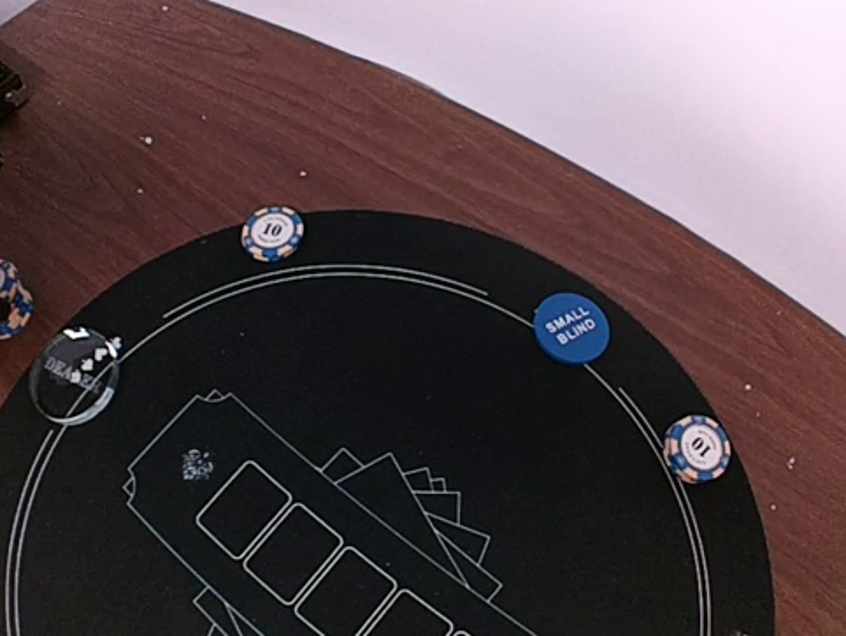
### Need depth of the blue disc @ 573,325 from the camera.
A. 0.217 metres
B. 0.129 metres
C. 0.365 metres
C

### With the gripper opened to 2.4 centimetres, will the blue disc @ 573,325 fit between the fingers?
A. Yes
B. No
B

